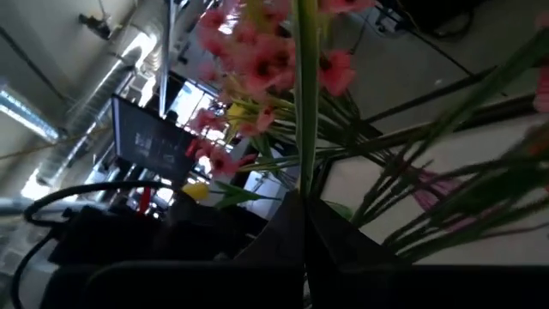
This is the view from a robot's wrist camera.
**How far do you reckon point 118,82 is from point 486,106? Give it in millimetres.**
5141 mm.

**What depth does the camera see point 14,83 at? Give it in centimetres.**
302.6 cm.

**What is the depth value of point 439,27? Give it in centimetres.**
211.8 cm.

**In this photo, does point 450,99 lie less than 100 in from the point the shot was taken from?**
Yes.

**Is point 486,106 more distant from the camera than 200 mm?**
Yes.

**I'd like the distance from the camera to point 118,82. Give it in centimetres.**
450.9 cm.

